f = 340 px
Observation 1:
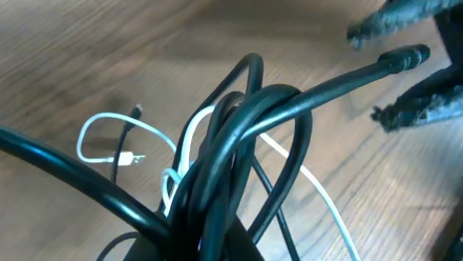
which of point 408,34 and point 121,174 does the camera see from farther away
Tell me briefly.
point 408,34

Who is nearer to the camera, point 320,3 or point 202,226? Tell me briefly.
Going with point 202,226.

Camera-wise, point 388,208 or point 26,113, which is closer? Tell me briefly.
Point 26,113 is the nearer one.

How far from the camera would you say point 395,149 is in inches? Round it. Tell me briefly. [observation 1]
I'd estimate 17 in.

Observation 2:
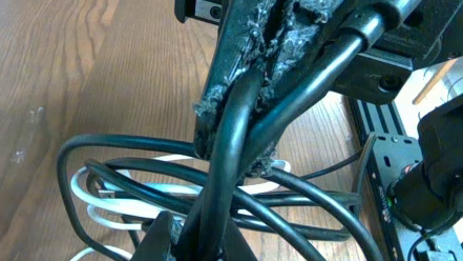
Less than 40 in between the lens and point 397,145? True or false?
True

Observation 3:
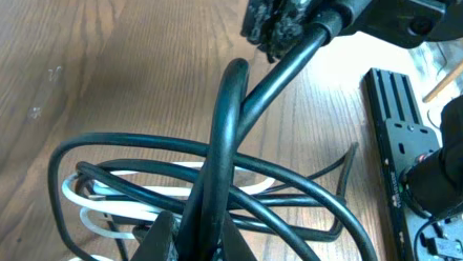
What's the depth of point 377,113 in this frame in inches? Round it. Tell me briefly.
Estimated at 19 in.

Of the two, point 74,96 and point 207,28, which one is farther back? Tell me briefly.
Point 207,28 is more distant.

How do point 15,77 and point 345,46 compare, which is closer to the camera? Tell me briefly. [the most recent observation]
The nearer one is point 15,77.

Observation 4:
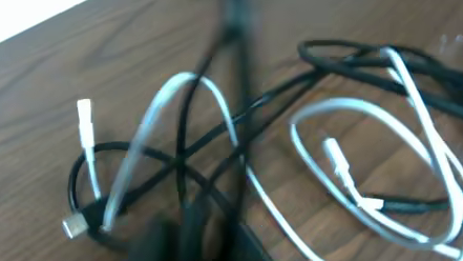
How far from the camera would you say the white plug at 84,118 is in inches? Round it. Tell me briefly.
It's roughly 10 in from the lens.

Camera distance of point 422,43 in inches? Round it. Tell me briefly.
11 in.

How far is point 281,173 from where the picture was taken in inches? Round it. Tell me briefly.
I'd say 8 in.

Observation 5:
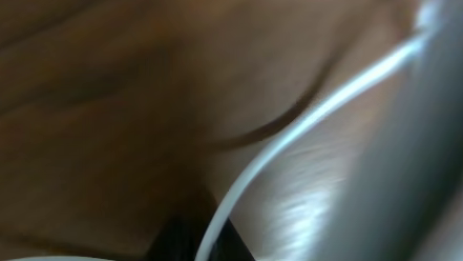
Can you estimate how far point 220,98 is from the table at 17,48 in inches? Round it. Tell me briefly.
Somewhere around 2 in.

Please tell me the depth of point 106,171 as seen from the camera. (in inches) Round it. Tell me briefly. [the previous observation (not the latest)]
That's 9 in.

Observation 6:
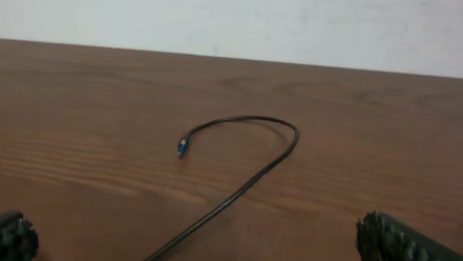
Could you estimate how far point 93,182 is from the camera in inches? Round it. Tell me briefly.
It's about 13 in away.

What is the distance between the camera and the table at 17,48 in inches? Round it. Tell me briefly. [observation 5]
Around 3 in.

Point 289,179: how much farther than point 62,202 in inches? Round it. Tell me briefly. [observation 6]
It's 2 in deeper.

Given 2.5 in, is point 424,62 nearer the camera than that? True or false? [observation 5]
False

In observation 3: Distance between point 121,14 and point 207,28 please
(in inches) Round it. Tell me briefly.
Around 5 in, point to point.

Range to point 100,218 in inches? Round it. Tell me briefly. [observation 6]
About 12 in.

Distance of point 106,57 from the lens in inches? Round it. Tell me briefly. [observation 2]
Looks like 20 in.

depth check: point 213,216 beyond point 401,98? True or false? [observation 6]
False

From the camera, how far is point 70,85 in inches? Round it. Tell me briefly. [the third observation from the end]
Approximately 11 in.

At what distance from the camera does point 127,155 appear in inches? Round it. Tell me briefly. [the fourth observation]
9 in from the camera.

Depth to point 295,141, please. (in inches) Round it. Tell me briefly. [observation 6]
It's 16 in away.

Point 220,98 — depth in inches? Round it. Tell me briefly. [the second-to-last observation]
Roughly 3 in.

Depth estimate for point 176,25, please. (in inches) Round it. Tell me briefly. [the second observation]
Approximately 23 in.

